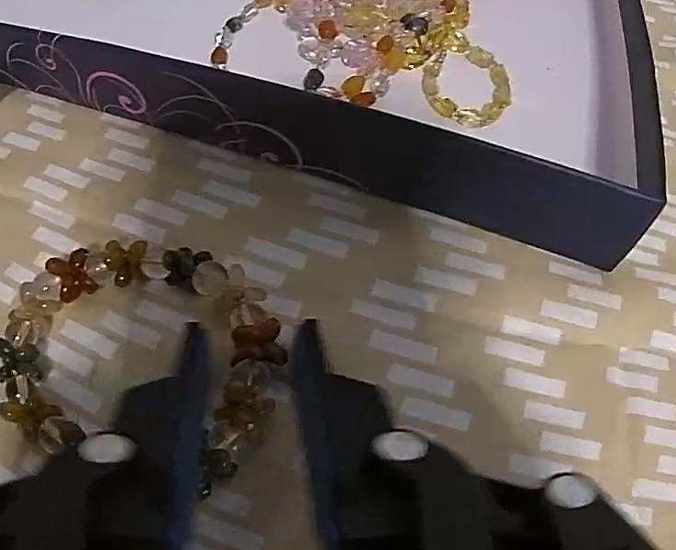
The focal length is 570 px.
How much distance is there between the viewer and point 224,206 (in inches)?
5.96

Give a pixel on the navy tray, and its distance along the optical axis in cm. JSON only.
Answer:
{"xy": [150, 95], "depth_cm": 15.0}

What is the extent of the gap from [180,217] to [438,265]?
0.070m

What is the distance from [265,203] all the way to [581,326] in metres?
0.092

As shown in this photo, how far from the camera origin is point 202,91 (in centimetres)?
14.3

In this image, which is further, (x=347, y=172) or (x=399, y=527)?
(x=347, y=172)

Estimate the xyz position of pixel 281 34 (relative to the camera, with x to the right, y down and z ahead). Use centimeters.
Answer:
(-1.9, -8.6, 18.9)

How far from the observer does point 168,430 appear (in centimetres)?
8.3

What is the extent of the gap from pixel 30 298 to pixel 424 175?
107mm

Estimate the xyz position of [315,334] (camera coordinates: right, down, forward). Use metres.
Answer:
(-0.004, 0.012, 0.113)

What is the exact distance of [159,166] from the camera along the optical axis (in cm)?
15.7

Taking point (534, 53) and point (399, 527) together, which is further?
point (534, 53)

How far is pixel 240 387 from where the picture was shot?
0.122 meters

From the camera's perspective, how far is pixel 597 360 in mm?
134

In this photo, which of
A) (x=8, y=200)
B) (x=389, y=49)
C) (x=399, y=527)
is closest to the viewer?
(x=399, y=527)

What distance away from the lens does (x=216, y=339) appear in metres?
0.132

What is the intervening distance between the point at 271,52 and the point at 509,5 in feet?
0.350

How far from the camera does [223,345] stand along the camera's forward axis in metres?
0.131

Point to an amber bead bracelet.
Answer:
[97,280]
